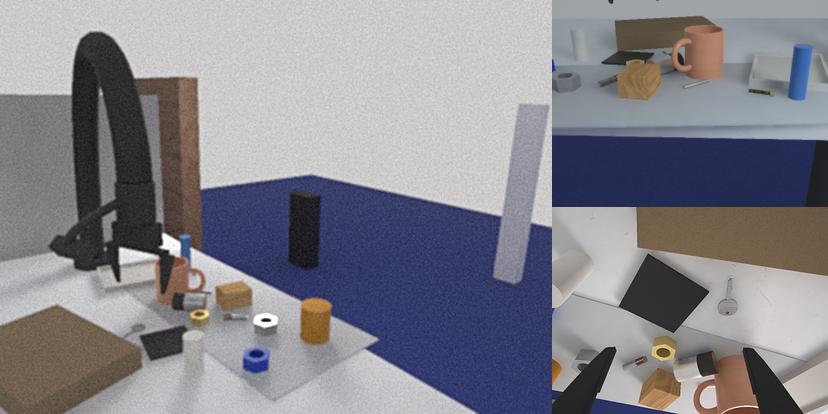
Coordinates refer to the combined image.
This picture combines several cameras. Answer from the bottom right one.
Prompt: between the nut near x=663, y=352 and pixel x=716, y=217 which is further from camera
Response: The nut near x=663, y=352

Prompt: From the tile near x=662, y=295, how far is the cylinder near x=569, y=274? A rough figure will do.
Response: 9 centimeters

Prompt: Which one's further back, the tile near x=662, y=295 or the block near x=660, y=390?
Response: The block

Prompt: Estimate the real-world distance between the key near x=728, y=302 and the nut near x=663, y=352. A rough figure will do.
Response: 12 centimeters

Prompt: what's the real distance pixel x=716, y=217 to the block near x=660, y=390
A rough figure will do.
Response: 25 centimeters

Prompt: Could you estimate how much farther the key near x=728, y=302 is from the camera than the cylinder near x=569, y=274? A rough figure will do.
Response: 6 centimeters

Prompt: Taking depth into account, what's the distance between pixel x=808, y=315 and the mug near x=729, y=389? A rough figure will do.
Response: 14 centimeters

